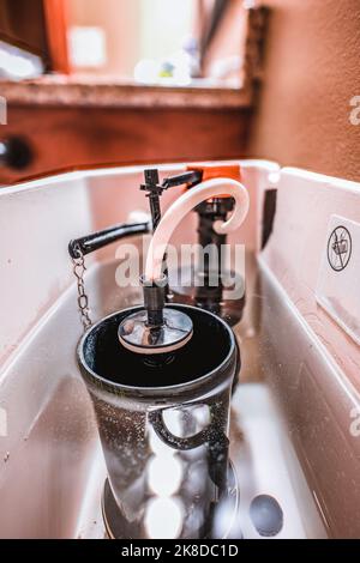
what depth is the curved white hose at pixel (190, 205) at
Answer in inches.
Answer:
10.4 inches
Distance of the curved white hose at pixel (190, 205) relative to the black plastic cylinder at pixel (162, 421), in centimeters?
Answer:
13.7 centimeters
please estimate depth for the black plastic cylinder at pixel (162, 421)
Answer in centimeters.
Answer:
23.3 centimeters
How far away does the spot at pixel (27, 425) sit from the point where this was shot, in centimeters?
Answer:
28.7 centimeters
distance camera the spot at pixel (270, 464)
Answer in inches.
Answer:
10.6 inches
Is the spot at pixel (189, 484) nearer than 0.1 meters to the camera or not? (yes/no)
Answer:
no
